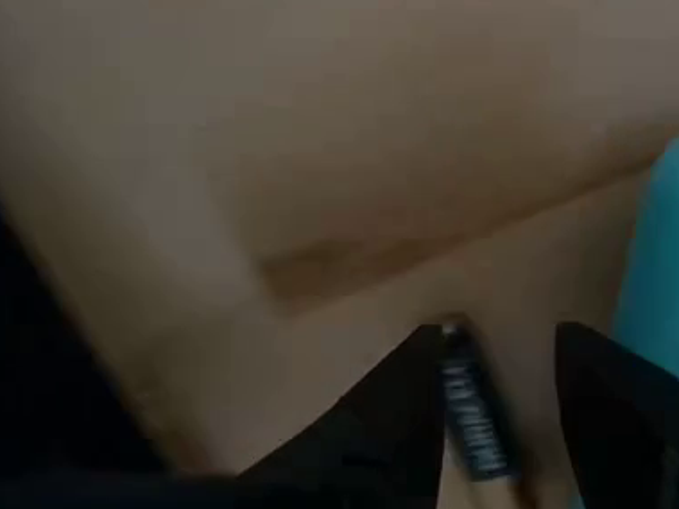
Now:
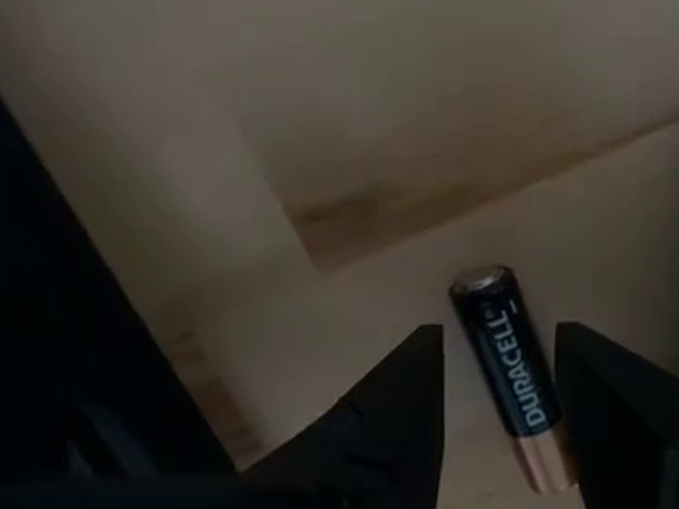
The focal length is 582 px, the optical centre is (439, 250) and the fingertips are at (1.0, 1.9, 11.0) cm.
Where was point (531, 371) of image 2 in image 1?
[487, 418]
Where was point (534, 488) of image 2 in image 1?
out of view
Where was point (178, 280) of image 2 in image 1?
[145, 327]
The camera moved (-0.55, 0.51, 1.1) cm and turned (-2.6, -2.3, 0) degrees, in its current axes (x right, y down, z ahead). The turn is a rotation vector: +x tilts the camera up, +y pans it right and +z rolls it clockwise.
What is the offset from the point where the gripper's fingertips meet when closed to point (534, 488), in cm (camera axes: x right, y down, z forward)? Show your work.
Same point in image 1: out of view, so can't triangulate
Estimated depth: about 13.6 cm
Right of the camera = (x - centre x) * depth / focal length = (534 - 439) * 13.6 / 582 = 2.2 cm
Down from the camera = (y - centre y) * depth / focal length = (488 - 250) * 13.6 / 582 = 5.6 cm
Offset = (right, down, depth) - fingertips = (2.2, 5.6, 13.6) - (1.0, 1.9, 11.0) = (1.2, 3.7, 2.6) cm
Would closing now pinch that exact spot? no
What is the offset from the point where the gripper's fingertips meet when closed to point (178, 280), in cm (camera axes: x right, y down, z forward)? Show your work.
Same point in image 1: (145, 327)
Lens distortion: small
Without the rotation = (145, 327) rotated by (2.6, 2.3, 0) degrees = (175, 299)
Disparity in y = 299 - 280 = 19 px
Pixels from centre = 299 - 250 = 49 px
Depth = (focal length * move down - pixels from centre * move ahead) / disparity = (582 * 0.51 - 49 * 1.1) / 19 = (296.82 - 53.9) / 19 = 242.92 / 19 = 12.8 cm
Right of the camera = (x - centre x) * depth / focal length = (178 - 439) * 12.8 / 582 = -5.7 cm
Down from the camera = (y - centre y) * depth / focal length = (280 - 250) * 12.8 / 582 = 0.7 cm
Offset = (right, down, depth) - fingertips = (-5.7, 0.7, 12.8) - (1.0, 1.9, 11.0) = (-6.7, -1.2, 1.8) cm
Would closing now pinch that exact spot? no
